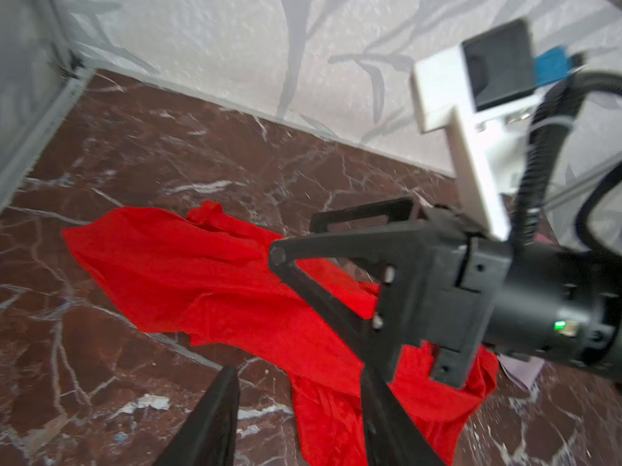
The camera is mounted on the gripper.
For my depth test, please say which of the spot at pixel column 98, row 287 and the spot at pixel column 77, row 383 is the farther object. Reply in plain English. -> Looks like the spot at pixel column 98, row 287.
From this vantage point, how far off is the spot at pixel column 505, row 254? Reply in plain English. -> It's roughly 10.2 cm from the lens.
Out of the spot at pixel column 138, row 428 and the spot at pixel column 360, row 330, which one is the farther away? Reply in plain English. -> The spot at pixel column 138, row 428 is the farther one.
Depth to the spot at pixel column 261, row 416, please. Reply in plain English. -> 31.8 cm or so.
